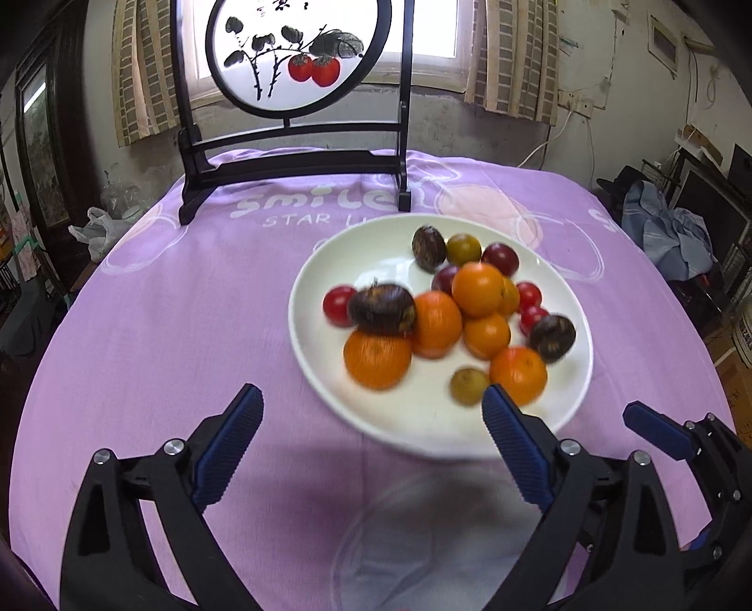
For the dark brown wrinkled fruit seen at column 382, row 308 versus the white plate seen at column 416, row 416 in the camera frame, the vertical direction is up.
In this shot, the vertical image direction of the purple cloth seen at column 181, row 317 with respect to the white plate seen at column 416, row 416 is up.
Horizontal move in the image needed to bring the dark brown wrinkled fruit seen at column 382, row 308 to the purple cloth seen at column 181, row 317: left.
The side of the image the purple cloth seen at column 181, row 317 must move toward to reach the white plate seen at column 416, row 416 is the right.
